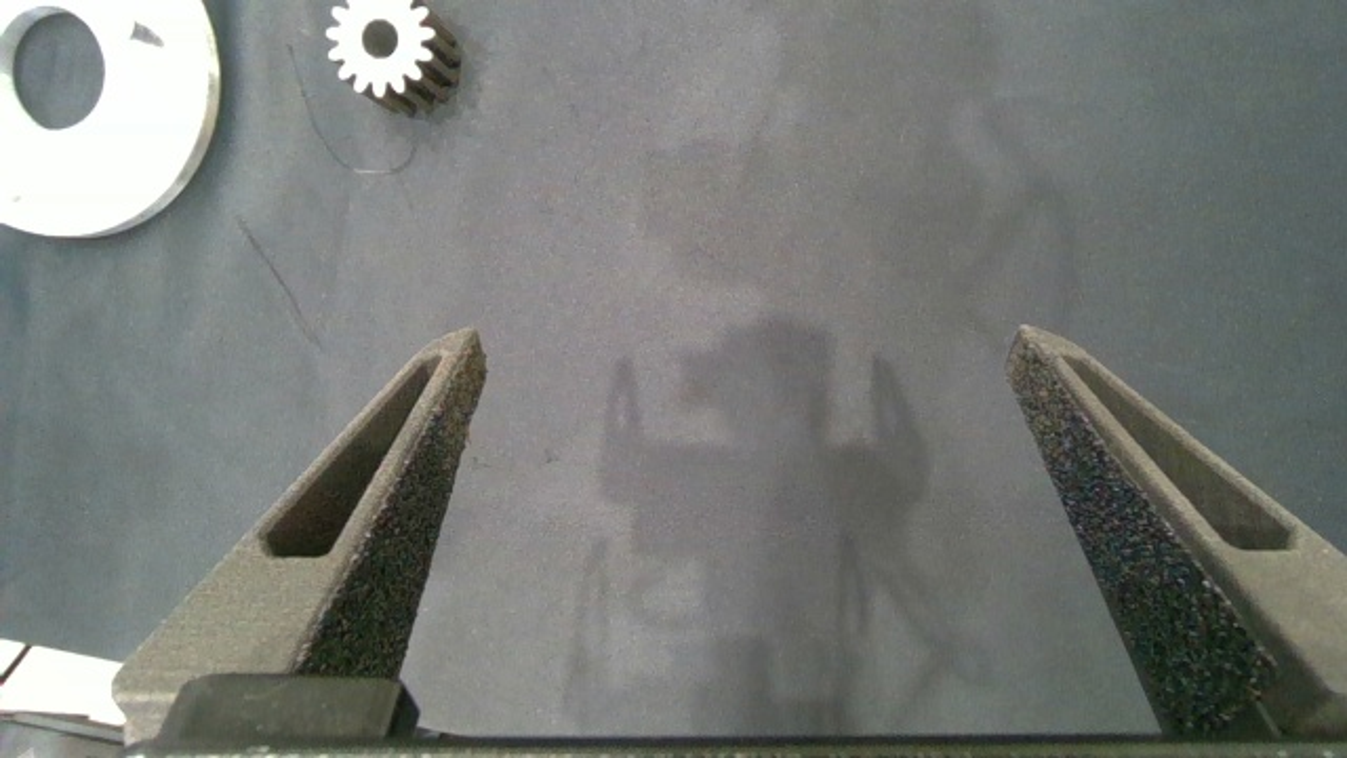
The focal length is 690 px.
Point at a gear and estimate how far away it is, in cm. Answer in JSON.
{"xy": [394, 51], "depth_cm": 26.2}
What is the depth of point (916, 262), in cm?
26.8
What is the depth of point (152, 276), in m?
0.298
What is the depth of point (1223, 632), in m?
0.072
